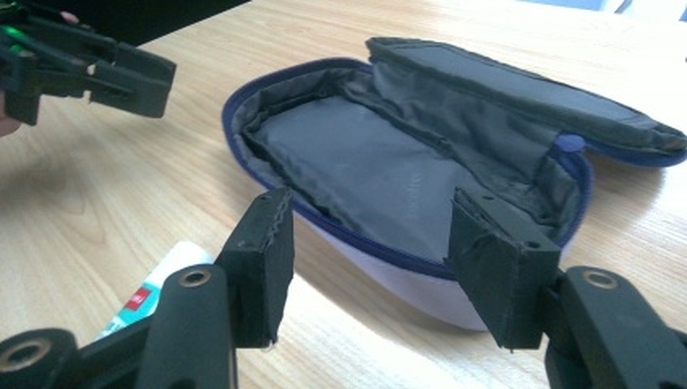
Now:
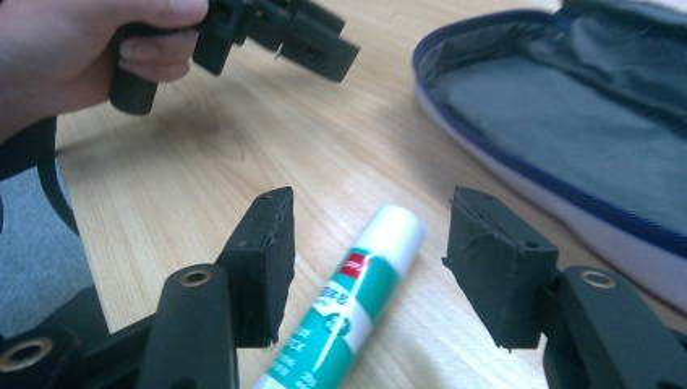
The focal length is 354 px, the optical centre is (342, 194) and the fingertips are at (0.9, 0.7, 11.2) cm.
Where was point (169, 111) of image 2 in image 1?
[18, 172]
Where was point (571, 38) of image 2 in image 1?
[374, 78]
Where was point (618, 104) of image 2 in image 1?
[403, 131]
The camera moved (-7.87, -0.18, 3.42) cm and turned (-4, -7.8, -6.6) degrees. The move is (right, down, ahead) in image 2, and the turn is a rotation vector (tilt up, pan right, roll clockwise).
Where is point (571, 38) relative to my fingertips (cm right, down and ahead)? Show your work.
In image 1: (374, 78)
Lens distortion: small
With the camera's turn undone = (374, 78) rotated by (4, 7.8, 6.6) degrees = (440, 54)
Disparity in x = 440 - 571 = -131 px
Pixels from centre = 440 - 342 = 98 px
Depth = (focal length * move right - pixels from centre * move ahead) / disparity = (354 * (-7.87) - 98 * 3.42) / (-131) = (-2785.98 - 335.16) / (-131) = -3121.14 / (-131) = 23.8 cm
Right of the camera ~ 15.5 cm
Down from the camera ~ -10.6 cm
Offset = (right, down, depth) - fingertips = (15.5, -10.6, 23.8) - (0.9, 0.7, 11.2) = (14.6, -11.3, 12.6) cm
Would closing now pinch that exact spot? no
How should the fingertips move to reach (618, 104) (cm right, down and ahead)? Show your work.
In image 1: (403, 131)
Lens distortion: small
With the camera's turn undone = (403, 131) rotated by (4, 7.8, 6.6) degrees = (464, 113)
Disparity in x = 464 - 618 = -154 px
Pixels from centre = 464 - 342 = 122 px
Depth = (focal length * move right - pixels from centre * move ahead) / disparity = (354 * (-7.87) - 122 * 3.42) / (-154) = (-2785.98 - 417.24) / (-154) = -3203.22 / (-154) = 20.8 cm
Right of the camera ~ 16.4 cm
Down from the camera ~ -5.3 cm
Offset = (right, down, depth) - fingertips = (16.4, -5.3, 20.8) - (0.9, 0.7, 11.2) = (15.5, -6.0, 9.6) cm
Would closing now pinch that exact spot? no
